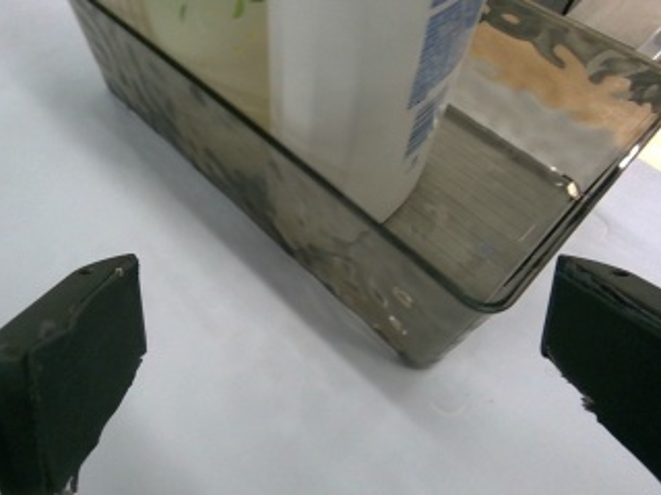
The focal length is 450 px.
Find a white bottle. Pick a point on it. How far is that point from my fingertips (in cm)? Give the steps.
Where the fingertips would meet: pixel (338, 273), depth ~ 11.2 cm
White bottle: pixel (366, 54), depth ~ 13.2 cm
Ahead = object depth - fingertip depth = 13.2 - 11.2 = 2.0 cm
Right of the fingertips ~ 1.0 cm
Down from the fingertips ~ -6.3 cm
Straight-line distance = sqrt(ahead**2 + right**2 + down**2) = sqrt(2.0**2 + 1.0**2 + (-6.3)**2) = 6.7 cm
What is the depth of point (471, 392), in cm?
19.6
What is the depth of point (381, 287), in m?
0.17
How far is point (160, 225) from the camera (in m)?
0.24
